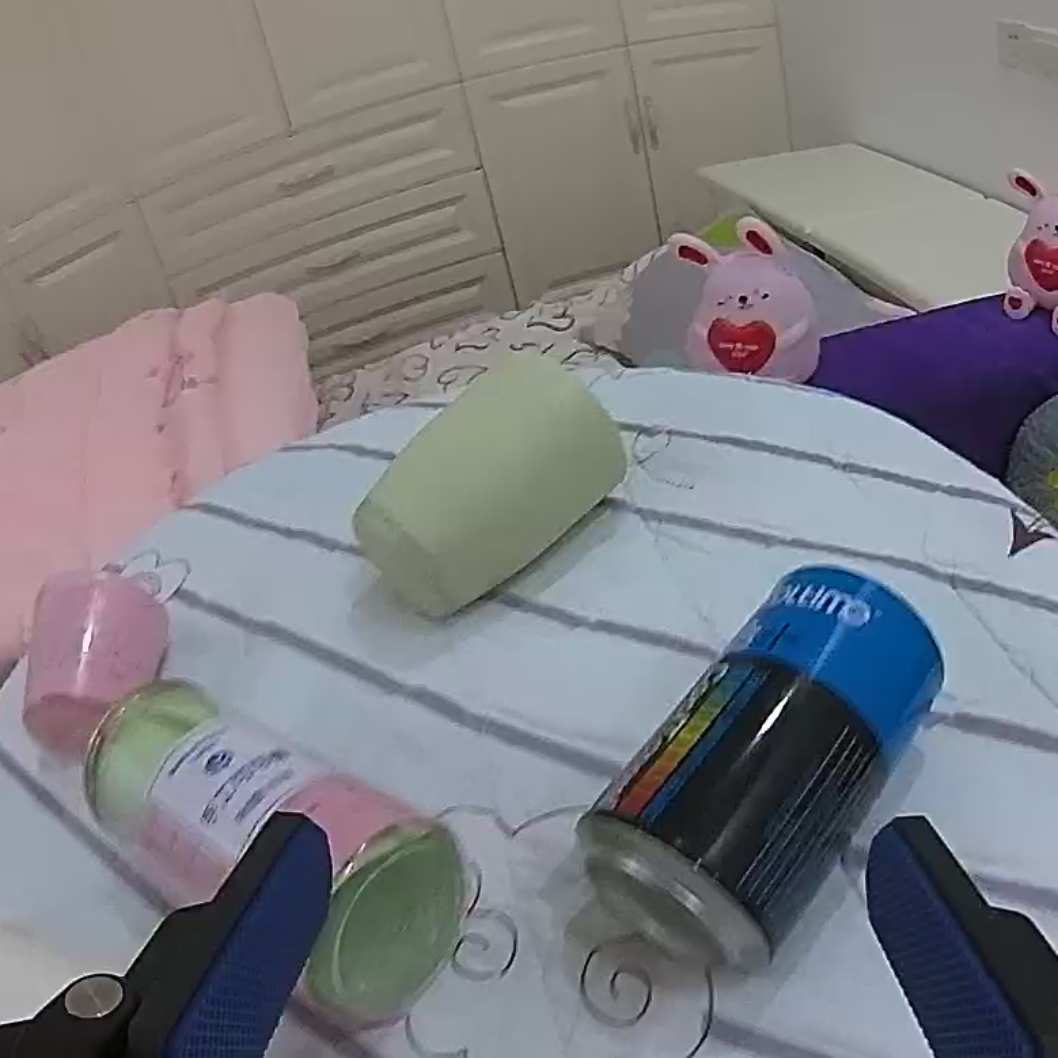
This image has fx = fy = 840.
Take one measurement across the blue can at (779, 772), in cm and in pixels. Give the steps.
True span ≈ 5.8 cm
Edge pixels: (687, 696), (850, 831)
Apparent span = √((850 - 687)² + (831 - 696)²) = 212 px
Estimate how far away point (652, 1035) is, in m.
0.213
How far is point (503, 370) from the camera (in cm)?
34.9
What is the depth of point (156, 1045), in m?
0.065
